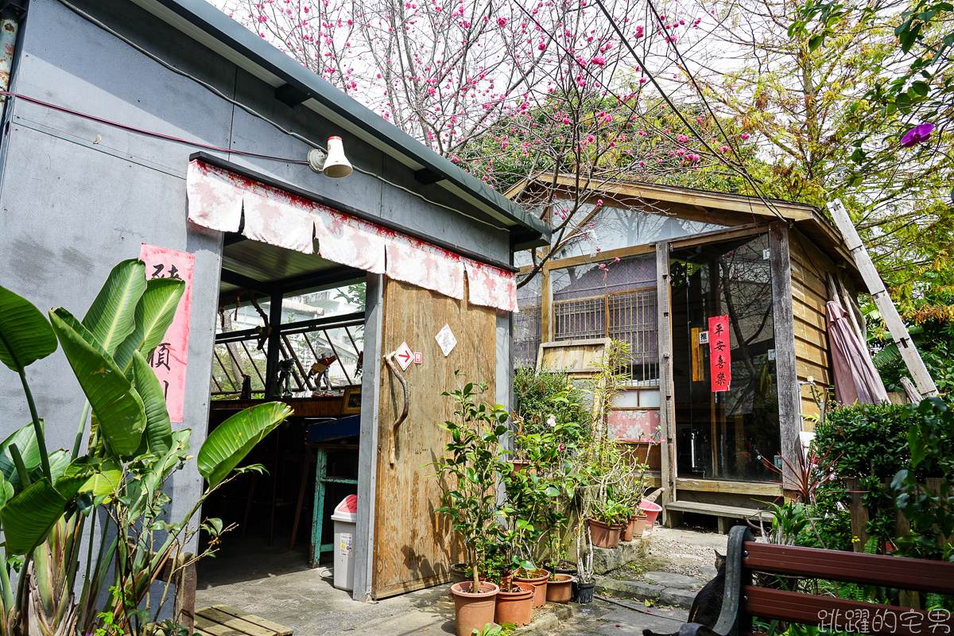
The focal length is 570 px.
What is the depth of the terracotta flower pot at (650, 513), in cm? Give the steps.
Edges: (658, 504), (645, 529)
True span ~ 34.2 cm
Span in the image = sqrt((658 - 645)**2 + (529 - 504)**2) = 28 px
Depth = focal length * true span / span in the image = 570 * 34.2 / 28 = 696.2 cm
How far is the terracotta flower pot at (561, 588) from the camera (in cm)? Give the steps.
Edges: (560, 573), (560, 603)
True span ~ 24.7 cm
Span in the image = 603 - 573 = 30 px
Depth = focal length * true span / span in the image = 570 * 24.7 / 30 = 469.3 cm
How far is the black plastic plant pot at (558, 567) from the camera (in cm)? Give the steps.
Edges: (541, 564), (576, 568)
True span ~ 31.3 cm
Span in the image = sqrt((576 - 541)**2 + (568 - 564)**2) = 35 px
Depth = focal length * true span / span in the image = 570 * 31.3 / 35 = 509.7 cm
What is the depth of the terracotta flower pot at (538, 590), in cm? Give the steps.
Edges: (534, 569), (534, 608)
True span ~ 31.3 cm
Span in the image = 608 - 569 = 39 px
Depth = focal length * true span / span in the image = 570 * 31.3 / 39 = 457.5 cm
